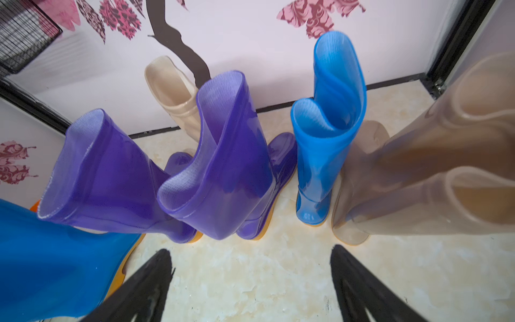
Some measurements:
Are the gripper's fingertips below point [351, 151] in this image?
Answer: Yes.
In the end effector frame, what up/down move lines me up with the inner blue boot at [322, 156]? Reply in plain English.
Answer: Offset is 2.5 centimeters up.
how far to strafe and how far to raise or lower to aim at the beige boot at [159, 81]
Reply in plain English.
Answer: Move 15.4 centimeters left and 5.6 centimeters up.
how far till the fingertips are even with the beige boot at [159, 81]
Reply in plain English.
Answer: Something like 25.6 centimeters.
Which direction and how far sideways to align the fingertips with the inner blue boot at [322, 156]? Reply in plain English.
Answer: It's 5.4 centimeters right.
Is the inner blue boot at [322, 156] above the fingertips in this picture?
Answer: Yes.
